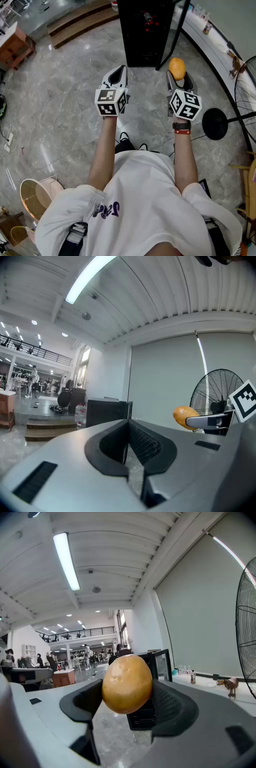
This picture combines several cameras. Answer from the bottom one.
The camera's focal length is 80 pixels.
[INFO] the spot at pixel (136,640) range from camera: 125.9 in
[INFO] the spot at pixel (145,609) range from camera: 89.2 in
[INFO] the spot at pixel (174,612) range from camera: 61.6 in
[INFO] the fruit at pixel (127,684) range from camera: 2.9 in
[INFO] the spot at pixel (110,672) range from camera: 3.5 in
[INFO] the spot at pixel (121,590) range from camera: 93.8 in
